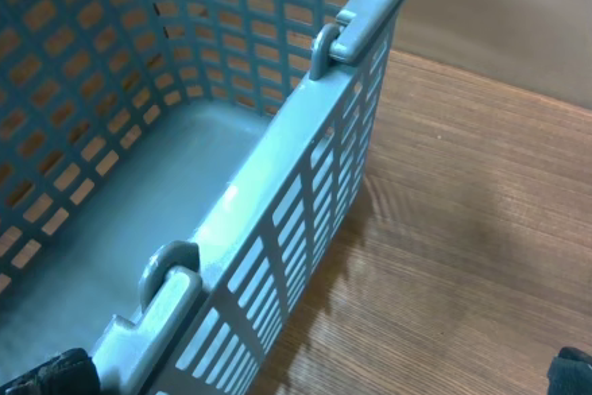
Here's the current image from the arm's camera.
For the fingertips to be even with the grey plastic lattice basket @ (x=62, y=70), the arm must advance 296mm.
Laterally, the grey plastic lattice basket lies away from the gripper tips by 213mm left.
